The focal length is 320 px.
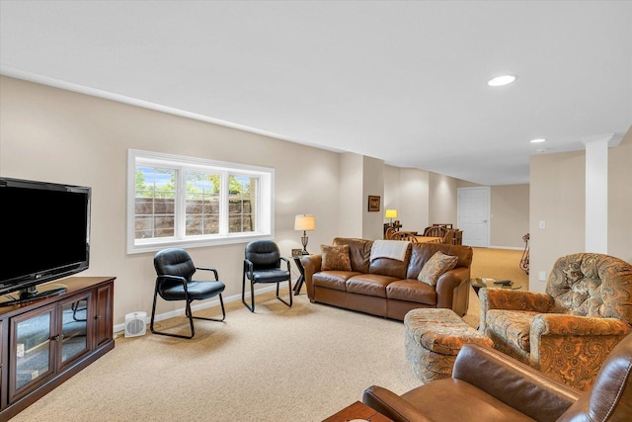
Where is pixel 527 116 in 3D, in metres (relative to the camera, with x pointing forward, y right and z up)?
(3.04, 2.01, 0.90)

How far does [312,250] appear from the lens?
5.90 meters

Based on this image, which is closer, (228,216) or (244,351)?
(244,351)

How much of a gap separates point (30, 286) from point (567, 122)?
493 centimetres

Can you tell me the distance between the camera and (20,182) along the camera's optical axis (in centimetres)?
225

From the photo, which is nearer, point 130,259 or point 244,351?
point 244,351

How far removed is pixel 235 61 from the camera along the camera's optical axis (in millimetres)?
1940

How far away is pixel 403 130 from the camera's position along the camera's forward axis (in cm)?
363

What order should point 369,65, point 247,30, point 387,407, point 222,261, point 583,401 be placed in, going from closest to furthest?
point 583,401 → point 387,407 → point 247,30 → point 369,65 → point 222,261

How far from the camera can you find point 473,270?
711 centimetres

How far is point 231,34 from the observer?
1.63 m

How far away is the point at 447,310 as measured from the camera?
2945 millimetres

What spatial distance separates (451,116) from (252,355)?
291cm

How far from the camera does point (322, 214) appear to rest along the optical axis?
6.05m

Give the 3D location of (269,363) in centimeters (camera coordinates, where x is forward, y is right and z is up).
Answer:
(278, -41, -132)

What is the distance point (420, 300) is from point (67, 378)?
3325mm

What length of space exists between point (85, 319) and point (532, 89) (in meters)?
3.99

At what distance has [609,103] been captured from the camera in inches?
106

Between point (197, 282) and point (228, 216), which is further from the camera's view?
point (228, 216)

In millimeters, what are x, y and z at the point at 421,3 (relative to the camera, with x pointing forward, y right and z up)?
(1357, 445, 877)

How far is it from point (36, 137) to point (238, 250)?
101 inches

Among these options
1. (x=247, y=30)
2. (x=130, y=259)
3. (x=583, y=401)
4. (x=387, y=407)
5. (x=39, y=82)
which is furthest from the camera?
(x=130, y=259)

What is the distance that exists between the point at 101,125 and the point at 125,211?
94 cm
